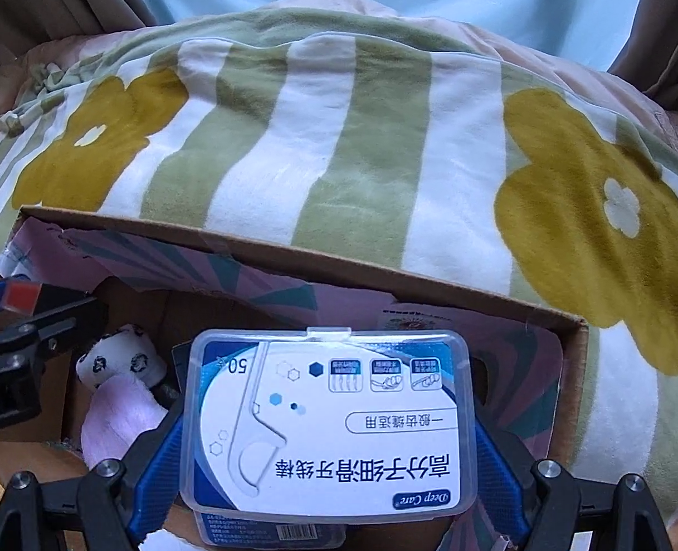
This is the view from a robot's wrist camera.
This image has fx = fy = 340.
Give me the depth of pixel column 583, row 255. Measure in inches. It's about 7.9 inches away.
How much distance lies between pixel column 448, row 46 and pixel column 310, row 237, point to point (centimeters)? It's about 27.7 centimeters.
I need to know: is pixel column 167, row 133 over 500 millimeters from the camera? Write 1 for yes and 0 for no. 0
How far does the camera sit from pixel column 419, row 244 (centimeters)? Close to 20.5 centimeters.
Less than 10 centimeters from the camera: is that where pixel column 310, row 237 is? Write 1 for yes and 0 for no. 0
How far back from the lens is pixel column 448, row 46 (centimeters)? Approximately 29.1 centimeters.
